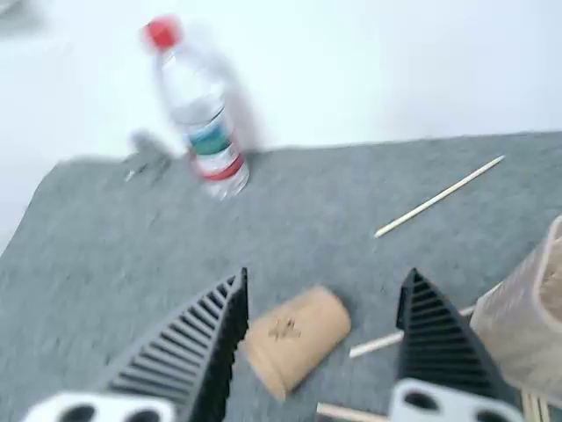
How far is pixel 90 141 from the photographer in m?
0.595

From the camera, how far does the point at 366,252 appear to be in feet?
1.446

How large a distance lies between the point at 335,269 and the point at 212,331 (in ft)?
1.141

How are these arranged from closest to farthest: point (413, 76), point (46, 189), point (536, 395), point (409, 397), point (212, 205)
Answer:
point (409, 397), point (536, 395), point (413, 76), point (212, 205), point (46, 189)

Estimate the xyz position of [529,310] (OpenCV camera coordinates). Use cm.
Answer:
(14.4, 5.7, 23.0)

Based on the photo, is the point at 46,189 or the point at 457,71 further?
the point at 46,189

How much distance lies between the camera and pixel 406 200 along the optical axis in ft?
1.559

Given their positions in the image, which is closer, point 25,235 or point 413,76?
point 413,76

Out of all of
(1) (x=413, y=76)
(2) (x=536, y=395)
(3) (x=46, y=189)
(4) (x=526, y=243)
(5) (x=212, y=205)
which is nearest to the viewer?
(2) (x=536, y=395)

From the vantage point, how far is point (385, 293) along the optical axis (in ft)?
1.334

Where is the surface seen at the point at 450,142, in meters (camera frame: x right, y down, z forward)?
(0.222, -0.090, 0.521)

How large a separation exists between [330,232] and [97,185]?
0.358 meters

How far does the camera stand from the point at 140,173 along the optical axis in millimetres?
590

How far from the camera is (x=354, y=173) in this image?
0.517m

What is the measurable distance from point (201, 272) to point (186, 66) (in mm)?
227

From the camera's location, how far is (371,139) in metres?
0.544

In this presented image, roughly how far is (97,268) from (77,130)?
0.718ft

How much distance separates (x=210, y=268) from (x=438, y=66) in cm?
35.1

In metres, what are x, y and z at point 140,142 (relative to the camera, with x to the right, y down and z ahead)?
(-0.205, -0.101, 0.580)

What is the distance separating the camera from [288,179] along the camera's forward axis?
0.530m

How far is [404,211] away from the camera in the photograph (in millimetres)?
466

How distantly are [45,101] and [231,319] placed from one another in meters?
0.562
